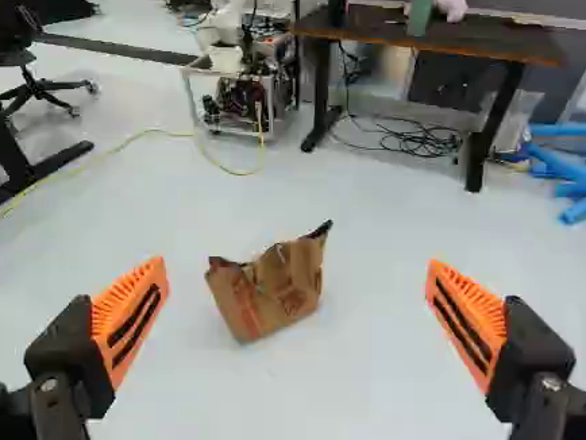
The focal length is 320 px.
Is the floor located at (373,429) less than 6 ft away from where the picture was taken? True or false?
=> true
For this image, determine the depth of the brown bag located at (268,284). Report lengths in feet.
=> 3.0
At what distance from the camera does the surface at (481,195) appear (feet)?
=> 4.9
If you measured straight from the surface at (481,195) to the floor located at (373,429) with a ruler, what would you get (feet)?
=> 3.7
